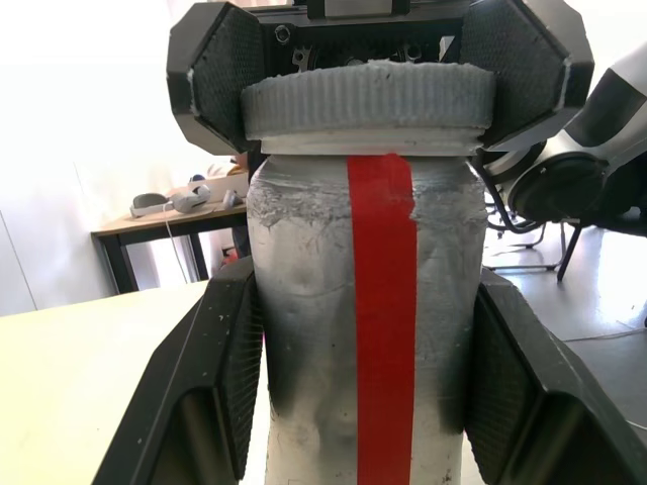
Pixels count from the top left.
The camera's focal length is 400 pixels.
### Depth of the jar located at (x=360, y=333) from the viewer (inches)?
Depth: 2.7 inches.

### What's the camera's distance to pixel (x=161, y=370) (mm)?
Approximately 62 millimetres.

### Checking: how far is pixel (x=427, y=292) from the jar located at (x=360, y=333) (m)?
0.013 metres or so.

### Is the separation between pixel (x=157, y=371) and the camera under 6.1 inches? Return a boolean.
true

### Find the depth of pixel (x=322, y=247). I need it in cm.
That's 6.6 centimetres.

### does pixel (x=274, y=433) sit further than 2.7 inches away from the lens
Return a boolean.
true

